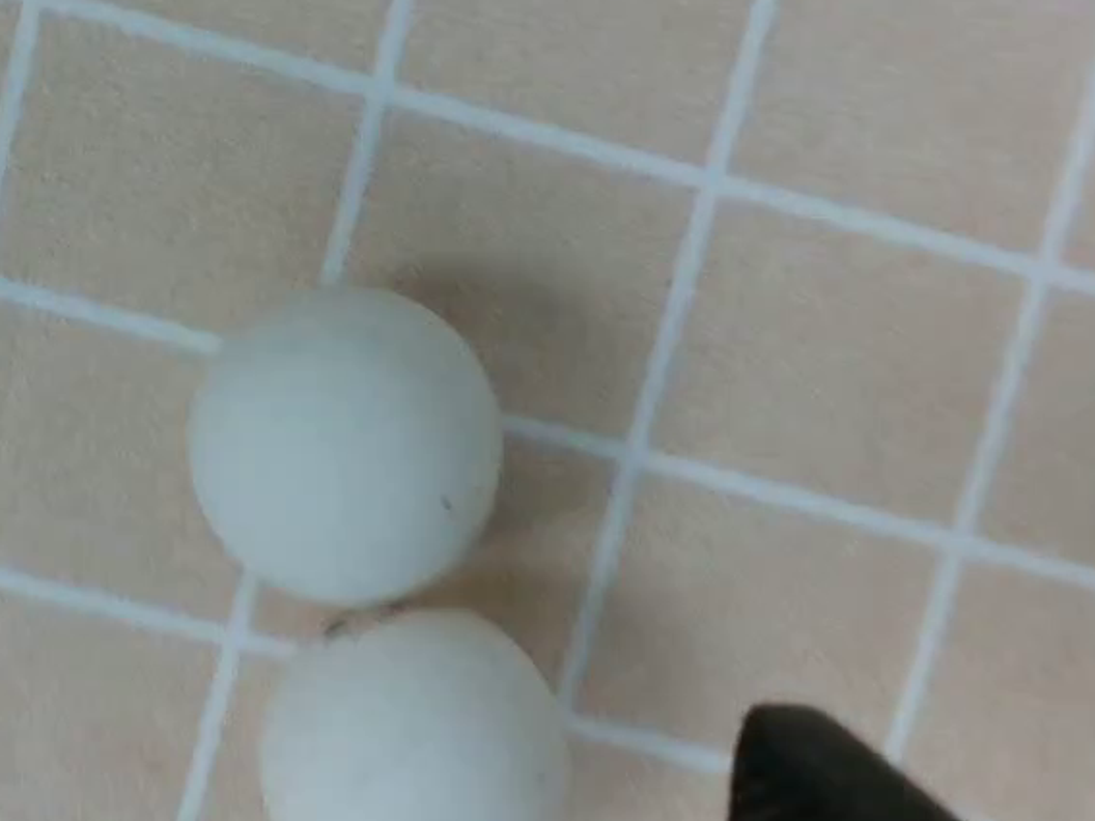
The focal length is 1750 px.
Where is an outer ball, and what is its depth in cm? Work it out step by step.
Position in the image: (412, 762)
Edge pixels: (261, 783), (569, 752)
Span in pixels = √((569 − 261)² + (783 − 752)²) = 310 px
Real span ≈ 3.8 cm
Distance = focal length × real span / span in pixels = 1750 × 3.8 / 310 = 21.5 cm
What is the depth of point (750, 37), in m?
0.236
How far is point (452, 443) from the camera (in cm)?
20.7
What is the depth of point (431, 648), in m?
0.214
